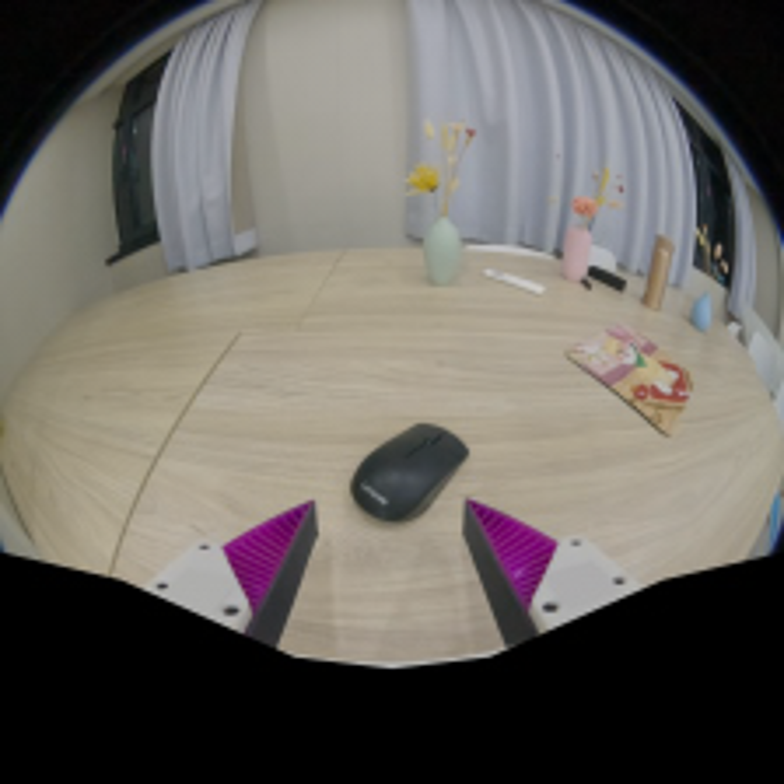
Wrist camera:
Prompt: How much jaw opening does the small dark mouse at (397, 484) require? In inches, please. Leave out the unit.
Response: 2.2

